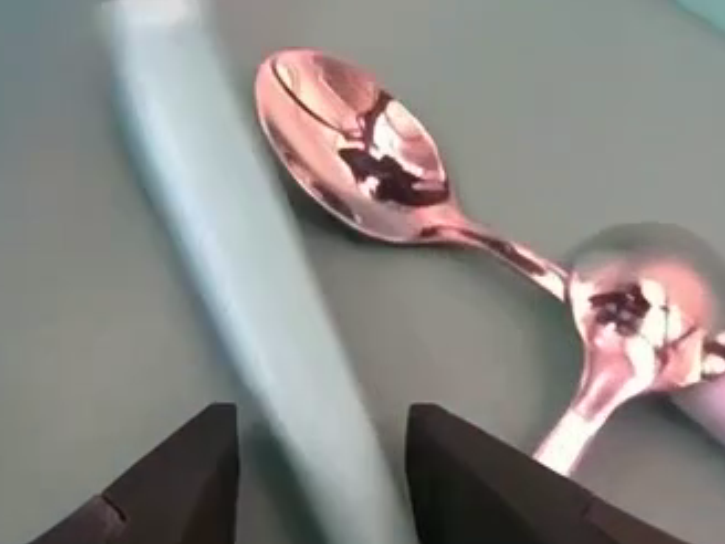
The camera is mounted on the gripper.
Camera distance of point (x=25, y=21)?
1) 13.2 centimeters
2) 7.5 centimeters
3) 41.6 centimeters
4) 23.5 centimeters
1)
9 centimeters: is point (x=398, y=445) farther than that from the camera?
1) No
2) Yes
2)
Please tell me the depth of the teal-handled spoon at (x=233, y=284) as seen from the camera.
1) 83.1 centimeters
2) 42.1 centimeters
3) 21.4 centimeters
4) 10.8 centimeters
4)
